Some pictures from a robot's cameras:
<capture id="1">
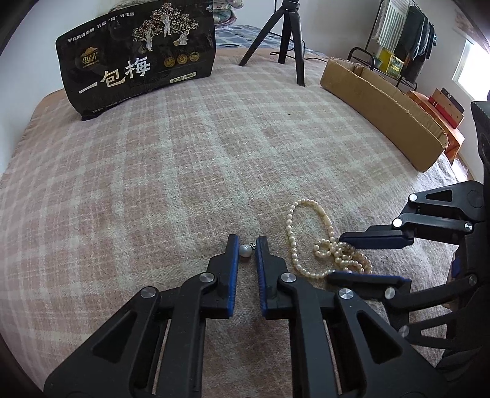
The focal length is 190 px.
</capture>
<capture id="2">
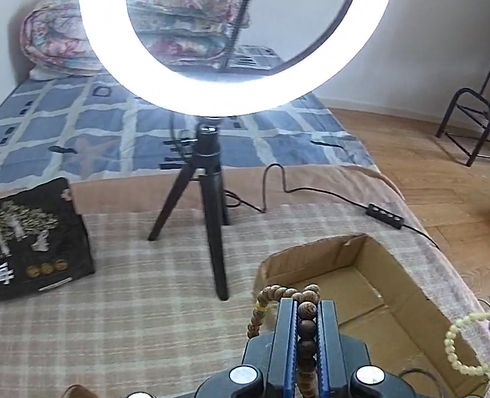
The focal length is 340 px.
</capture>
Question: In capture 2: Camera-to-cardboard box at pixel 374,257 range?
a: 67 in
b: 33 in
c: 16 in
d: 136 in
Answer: c

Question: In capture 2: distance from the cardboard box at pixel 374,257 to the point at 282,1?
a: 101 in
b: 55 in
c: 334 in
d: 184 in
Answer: b

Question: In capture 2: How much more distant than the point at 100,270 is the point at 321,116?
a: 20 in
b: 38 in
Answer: a

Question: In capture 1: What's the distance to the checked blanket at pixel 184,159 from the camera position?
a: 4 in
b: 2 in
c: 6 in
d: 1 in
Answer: c

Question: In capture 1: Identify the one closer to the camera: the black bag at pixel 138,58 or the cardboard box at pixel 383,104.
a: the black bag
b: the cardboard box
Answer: a

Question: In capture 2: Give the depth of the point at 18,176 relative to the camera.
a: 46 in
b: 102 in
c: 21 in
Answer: c

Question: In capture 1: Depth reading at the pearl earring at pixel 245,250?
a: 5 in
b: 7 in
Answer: a

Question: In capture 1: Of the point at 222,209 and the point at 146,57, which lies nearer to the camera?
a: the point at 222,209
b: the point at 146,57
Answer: a

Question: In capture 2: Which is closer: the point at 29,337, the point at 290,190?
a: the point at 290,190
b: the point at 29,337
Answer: b

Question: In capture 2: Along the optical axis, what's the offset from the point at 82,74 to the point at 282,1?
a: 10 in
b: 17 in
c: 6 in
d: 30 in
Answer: b

